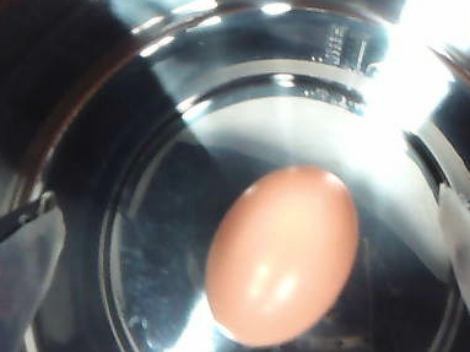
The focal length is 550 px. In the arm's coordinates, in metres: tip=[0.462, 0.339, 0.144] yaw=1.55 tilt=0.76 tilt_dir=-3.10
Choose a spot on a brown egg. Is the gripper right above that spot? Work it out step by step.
Brown egg: at (282, 254)
Where the gripper would land: (260, 231)
Offset right in the picture ≈ 0.007 m
Offset up in the picture ≈ -0.007 m
Picture right, in the arm's axes = (cos(yaw), sin(yaw)) = (cos(1.55), sin(1.55)) = (0.021, 1.000)
Picture up, in the arm's axes = (-sin(yaw), cos(yaw)) = (-1.000, 0.021)
Move = offset right × picture right + offset up × picture up = 0.007 × (0.021, 1.000) + (-0.007) × (-1.000, 0.021) = (0.007, 0.007) m
Goal = tip + move = (0.462, 0.339) + (0.007, 0.007) = (0.469, 0.346) m
Length of the move = √(0.007² + 0.007²) = 0.010 m
Lined up (within 0.02 m)? 0.010 < 0.02, so yes
